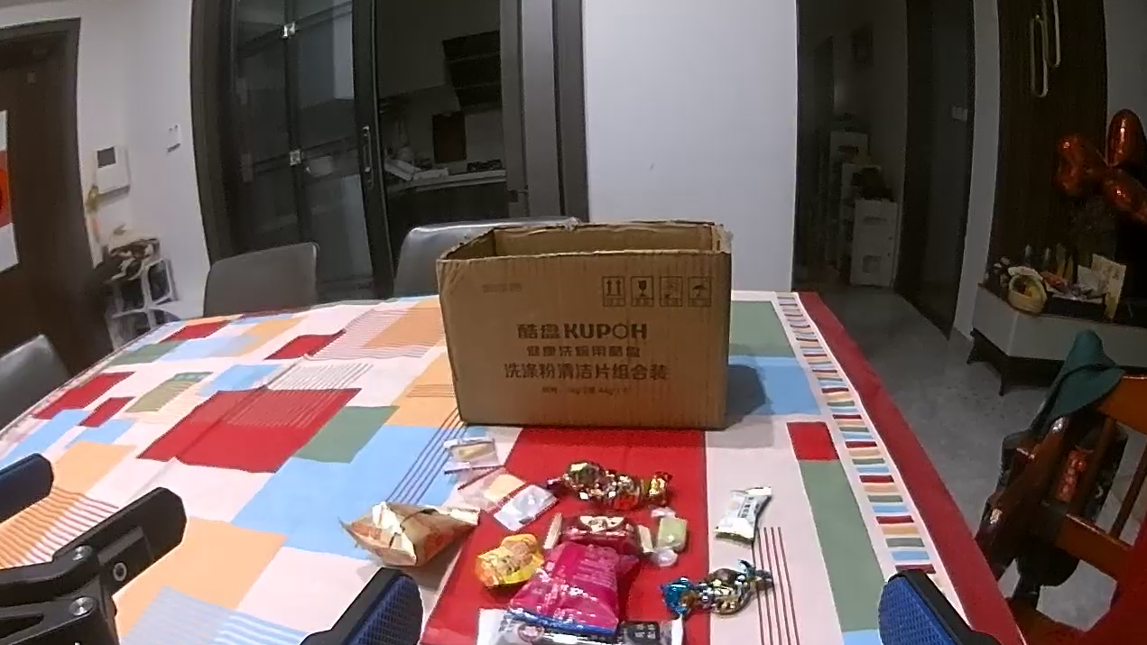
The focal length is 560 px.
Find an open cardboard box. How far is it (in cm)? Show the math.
Location: (588, 326)
Edges: (443, 325), (730, 325)
Size in pixels = 730 - 443 = 287 px
Real size: about 23.3 cm
Depth = focal length * real size / size in pixels = 560 * 23.3 / 287 = 45.5 cm
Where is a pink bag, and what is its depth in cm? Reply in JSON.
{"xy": [575, 578], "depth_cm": 27.8}
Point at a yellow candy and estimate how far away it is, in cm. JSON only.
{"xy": [507, 560], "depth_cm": 30.9}
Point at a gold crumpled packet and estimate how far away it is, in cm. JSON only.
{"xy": [408, 532], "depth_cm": 30.3}
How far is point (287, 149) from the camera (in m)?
1.569
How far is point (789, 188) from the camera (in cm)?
148.0
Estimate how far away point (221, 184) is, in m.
1.592
